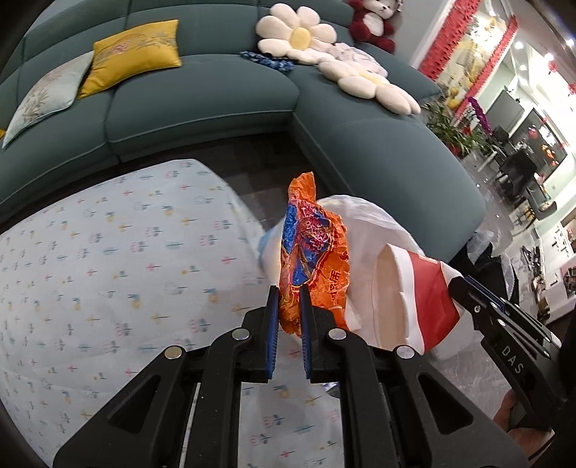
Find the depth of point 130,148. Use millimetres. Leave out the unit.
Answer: 552
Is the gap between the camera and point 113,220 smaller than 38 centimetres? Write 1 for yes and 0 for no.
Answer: 1
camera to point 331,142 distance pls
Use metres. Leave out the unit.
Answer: 0.648
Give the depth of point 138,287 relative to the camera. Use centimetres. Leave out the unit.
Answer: 21.9
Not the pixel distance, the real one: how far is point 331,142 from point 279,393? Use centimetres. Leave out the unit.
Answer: 66.4
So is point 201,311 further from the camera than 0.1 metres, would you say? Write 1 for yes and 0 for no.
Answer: 1
